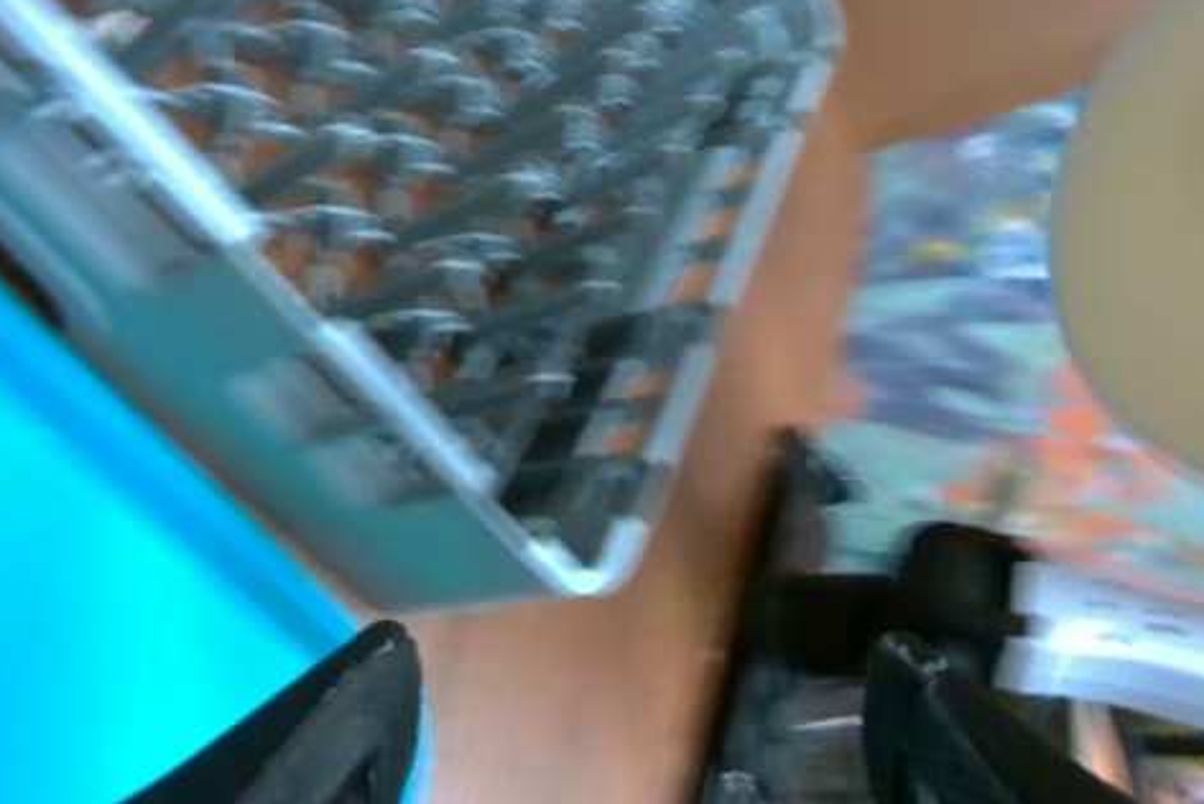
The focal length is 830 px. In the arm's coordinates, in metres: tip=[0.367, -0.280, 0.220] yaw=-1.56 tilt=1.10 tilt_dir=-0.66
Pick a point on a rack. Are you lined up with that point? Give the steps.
Rack: at (414, 241)
Where the gripper would land, going straight down: (24, 644)
Gap right in the image ≈ 0.105 m
Gap up in the image ≈ 0.164 m
Image right, in the arm's axes = (cos(yaw), sin(yaw)) = (cos(-1.56), sin(-1.56)) = (0.011, -1.000)
Image up, in the arm's axes = (-sin(yaw), cos(yaw)) = (1.000, 0.011)
Move = gap right · image right + gap up · image up = 0.105 · (0.011, -1.000) + 0.164 · (1.000, 0.011) = (0.165, -0.103) m
Target = tip + move = (0.367, -0.280) + (0.165, -0.103) = (0.532, -0.383) m
Length of the move = √(0.165² + (-0.103)²) = 0.195 m
Lined up (within 0.02 m)? 0.195 ≥ 0.02, so no
